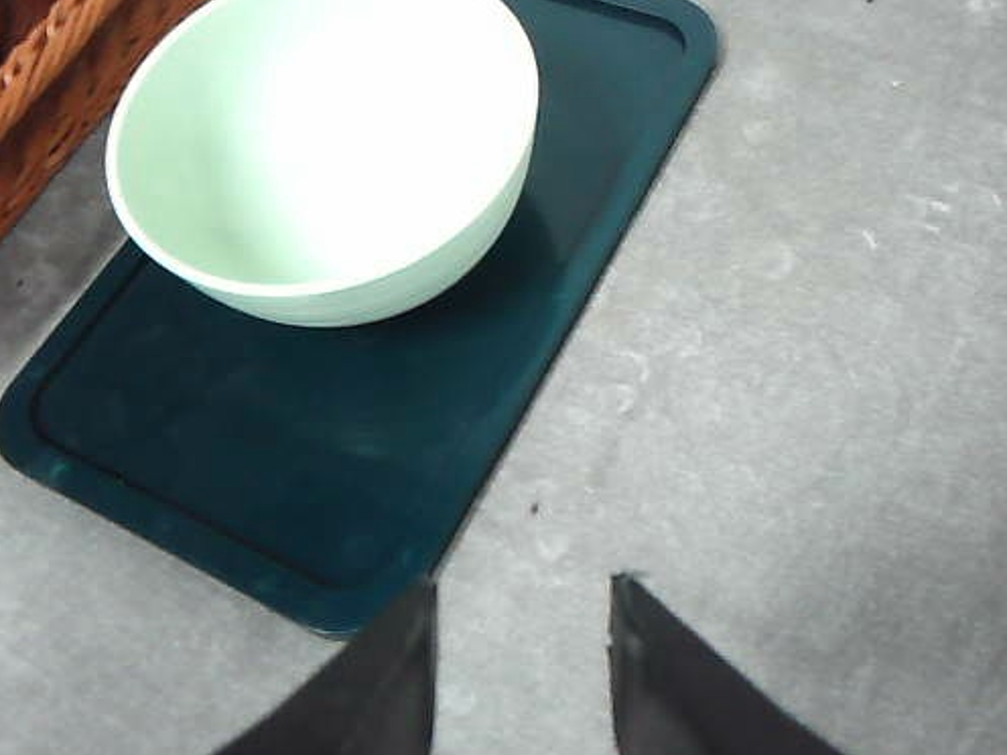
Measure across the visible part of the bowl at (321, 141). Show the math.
Actual size ~ 12.7 cm
Edges: (108, 141), (532, 141)
Size in pixels = 532 - 108 = 424 px
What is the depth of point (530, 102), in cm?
26.8
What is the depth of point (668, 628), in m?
0.108
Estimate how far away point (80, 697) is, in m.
0.271
